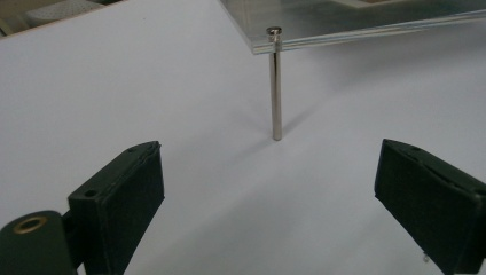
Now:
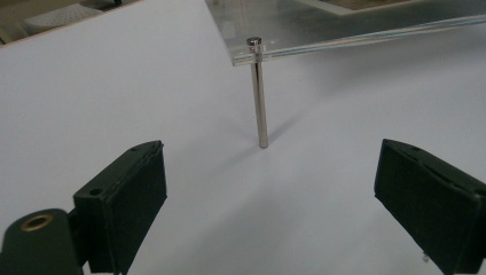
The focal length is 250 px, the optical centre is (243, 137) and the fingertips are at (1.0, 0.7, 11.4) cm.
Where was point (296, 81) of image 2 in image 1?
[309, 75]
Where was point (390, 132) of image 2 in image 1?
[395, 130]
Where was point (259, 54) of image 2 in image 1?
[279, 43]
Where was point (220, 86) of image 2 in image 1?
[233, 79]
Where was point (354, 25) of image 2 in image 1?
[374, 17]
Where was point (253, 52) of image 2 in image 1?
[273, 41]
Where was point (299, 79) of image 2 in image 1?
[312, 73]
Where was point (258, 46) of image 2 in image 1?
[278, 36]
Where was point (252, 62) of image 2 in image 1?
[271, 51]
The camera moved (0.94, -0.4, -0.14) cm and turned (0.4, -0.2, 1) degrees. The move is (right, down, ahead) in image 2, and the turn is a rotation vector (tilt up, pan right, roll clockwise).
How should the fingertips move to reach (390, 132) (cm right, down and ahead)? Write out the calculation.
In image 1: (395, 130)
Lens distortion: small
Without the rotation = (395, 130) rotated by (-0.4, 0.2, -1) degrees = (396, 129)
Shift in x = 396 - 390 = 6 px, too small to triangulate
Depth by eye ≈ 16.7 cm
Right of the camera = (x - centre x) × depth / focal length = (390 - 243) × 16.7 / 250 = 9.8 cm
Down from the camera = (y - centre y) × depth / focal length = (132 - 137) × 16.7 / 250 = -0.3 cm
From the fingertips = (right, down, depth) - fingertips = (9.8, -0.3, 16.7) - (1.0, 0.7, 11.4) = (8.8, -1.0, 5.3) cm
Between the fingers? no
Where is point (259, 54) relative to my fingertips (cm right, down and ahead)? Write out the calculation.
In image 1: (279, 43)
Lens distortion: small
Without the rotation = (279, 43) rotated by (-0.4, 0.2, -1) degrees = (278, 44)
Shift in x = 278 - 259 = 19 px
Pixels from centre = 278 - 243 = 35 px
Depth = (focal length × move right - pixels from centre × move ahead) / shift = (250 × 0.94 - 35 × (-0.14)) / 19 = (235 - (-4.9)) / 19 = 239.9 / 19 = 12.6 cm
Right of the camera = (x - centre x) × depth / focal length = (259 - 243) × 12.6 / 250 = 0.8 cm
Down from the camera = (y - centre y) × depth / focal length = (54 - 137) × 12.6 / 250 = -4.2 cm
From the fingertips = (right, down, depth) - fingertips = (0.8, -4.2, 12.6) - (1.0, 0.7, 11.4) = (-0.2, -4.9, 1.2) cm
Between the fingers? no
